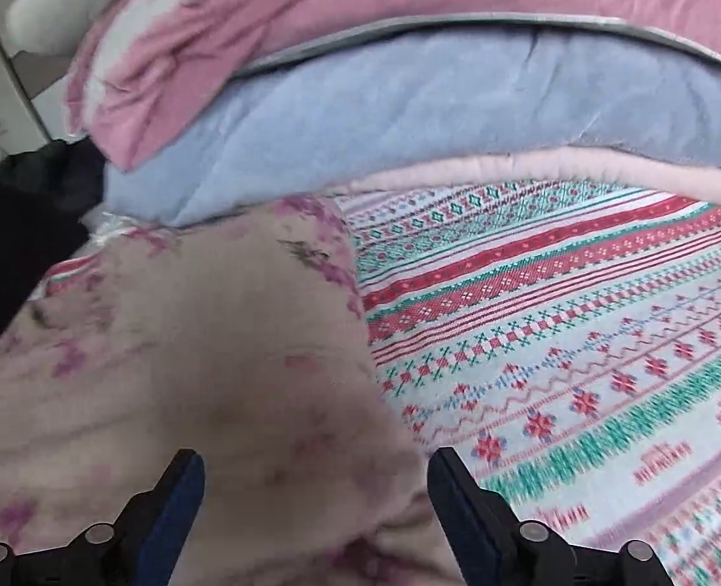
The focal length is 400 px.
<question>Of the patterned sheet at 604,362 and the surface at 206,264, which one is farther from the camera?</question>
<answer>the surface at 206,264</answer>
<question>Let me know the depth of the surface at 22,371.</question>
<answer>269 mm</answer>
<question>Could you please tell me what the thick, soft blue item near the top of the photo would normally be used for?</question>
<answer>Keeping warm in bed</answer>
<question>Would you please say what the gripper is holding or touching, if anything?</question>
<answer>Nothing appears to be gripped; its open fingers are over the floral fabric</answer>
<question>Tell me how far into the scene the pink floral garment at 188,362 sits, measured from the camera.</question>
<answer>220 mm</answer>
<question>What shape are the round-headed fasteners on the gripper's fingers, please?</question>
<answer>Circular</answer>
